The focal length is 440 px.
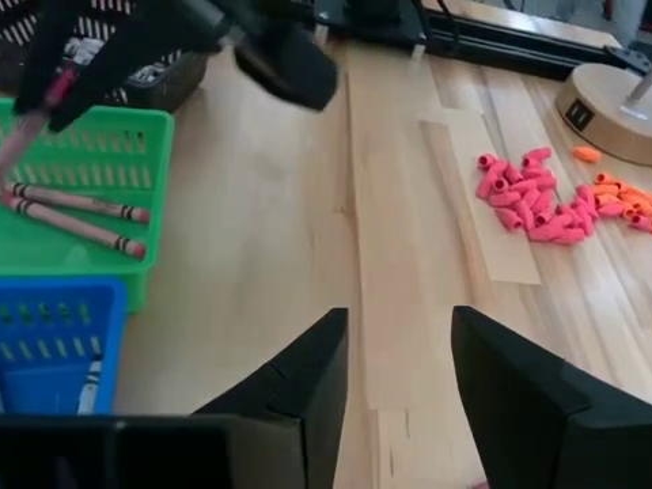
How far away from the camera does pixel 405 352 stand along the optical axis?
25.4 centimetres

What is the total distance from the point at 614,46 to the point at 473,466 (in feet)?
2.044

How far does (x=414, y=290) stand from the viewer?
0.928 ft

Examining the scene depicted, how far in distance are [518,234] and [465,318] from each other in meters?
0.268

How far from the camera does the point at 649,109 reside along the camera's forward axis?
43.5 centimetres

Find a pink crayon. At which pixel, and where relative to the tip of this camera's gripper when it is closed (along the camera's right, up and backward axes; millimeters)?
(30, 136), offset (-140, 63, -81)

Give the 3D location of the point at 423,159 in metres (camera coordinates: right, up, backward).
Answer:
(0.084, 0.072, -0.370)

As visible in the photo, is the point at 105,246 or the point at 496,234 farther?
the point at 496,234

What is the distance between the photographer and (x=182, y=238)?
280mm

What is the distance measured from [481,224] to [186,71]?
9.74 inches

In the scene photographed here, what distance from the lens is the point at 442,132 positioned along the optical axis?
0.402 meters

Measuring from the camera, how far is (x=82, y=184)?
284 mm

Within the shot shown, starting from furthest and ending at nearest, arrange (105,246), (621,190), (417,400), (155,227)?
(621,190)
(105,246)
(417,400)
(155,227)

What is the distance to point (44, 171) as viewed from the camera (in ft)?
0.906

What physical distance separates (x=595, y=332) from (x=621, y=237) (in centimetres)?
11.6

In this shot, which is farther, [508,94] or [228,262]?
[508,94]

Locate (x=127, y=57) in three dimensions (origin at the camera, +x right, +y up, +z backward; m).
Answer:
(-0.081, 0.076, -0.187)

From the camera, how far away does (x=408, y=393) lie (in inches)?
9.38
